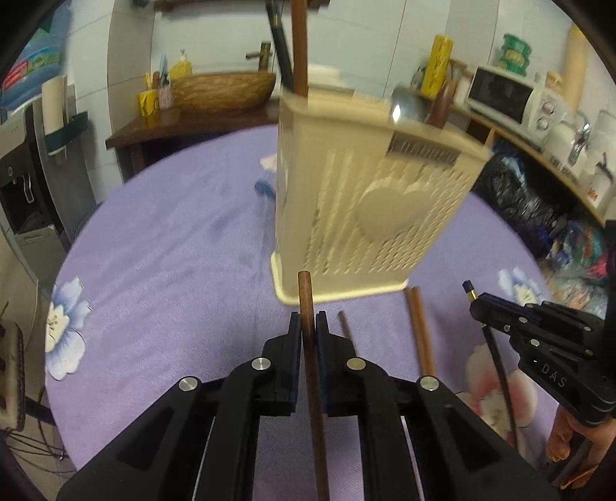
Between the point at (146, 374) and the point at (230, 183), what's the distance (meters)? Around 0.262 m.
Determine whether the point at (230, 183) is positioned farther from the camera than the point at (146, 374). Yes or no? Yes.
Depth estimate for the point at (131, 187), please. In meters, please. Around 0.278 m.
Which is closest to the camera between the point at (405, 364) and the point at (201, 374)? The point at (201, 374).
